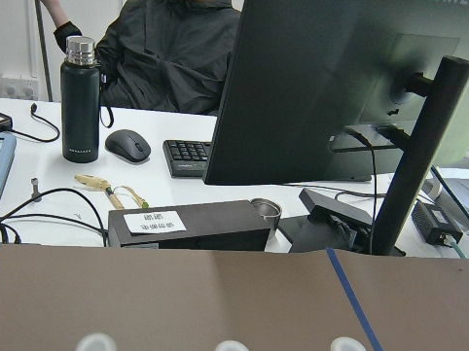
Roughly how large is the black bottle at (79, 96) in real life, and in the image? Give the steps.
Actual size ~ 22.8 cm
Endpoints: (79, 36), (79, 161)
Apparent size = 161 - 36 = 125 px
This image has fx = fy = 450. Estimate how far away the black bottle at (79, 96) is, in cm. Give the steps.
Distance = focal length * actual size / apparent size = 450 * 22.8 / 125 = 82.1 cm
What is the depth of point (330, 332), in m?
0.462
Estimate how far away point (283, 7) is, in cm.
48.0
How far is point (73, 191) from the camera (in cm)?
68.9
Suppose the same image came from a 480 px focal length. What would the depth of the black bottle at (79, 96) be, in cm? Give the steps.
Distance = focal length * actual size / apparent size = 480 * 22.8 / 125 = 87.6 cm
